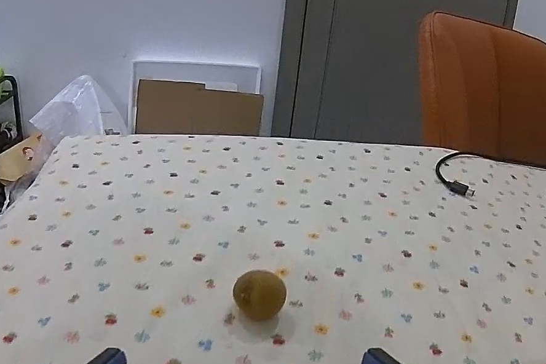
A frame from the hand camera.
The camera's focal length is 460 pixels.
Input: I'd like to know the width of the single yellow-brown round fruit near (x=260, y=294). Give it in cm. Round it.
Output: I'd say 3 cm.
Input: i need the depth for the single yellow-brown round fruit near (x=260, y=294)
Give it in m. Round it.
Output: Close to 0.24 m.
